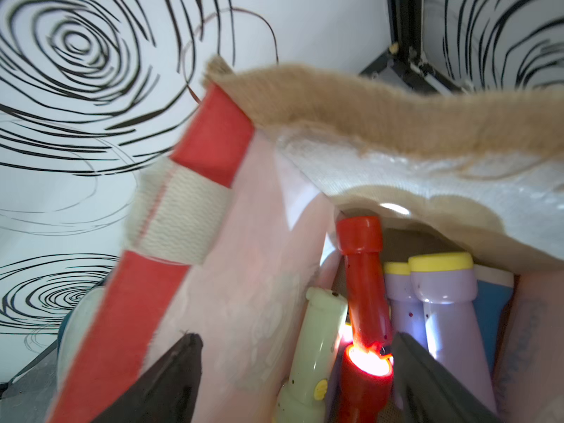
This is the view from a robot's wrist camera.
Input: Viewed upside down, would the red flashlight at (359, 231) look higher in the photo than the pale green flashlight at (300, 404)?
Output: No.
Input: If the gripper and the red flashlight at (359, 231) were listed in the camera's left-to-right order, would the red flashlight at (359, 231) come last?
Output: Yes.
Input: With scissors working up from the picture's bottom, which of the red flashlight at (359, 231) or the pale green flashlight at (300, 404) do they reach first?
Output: The pale green flashlight.
